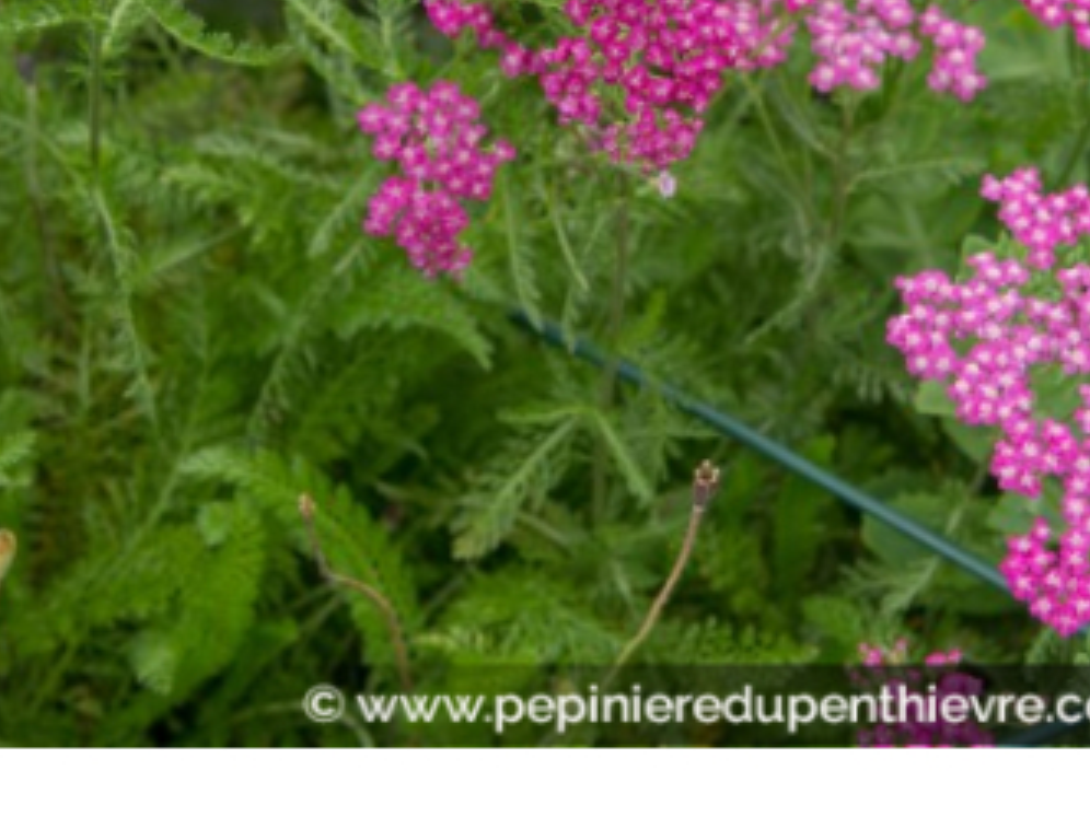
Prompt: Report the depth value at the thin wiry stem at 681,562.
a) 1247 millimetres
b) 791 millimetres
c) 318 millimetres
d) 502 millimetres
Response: b

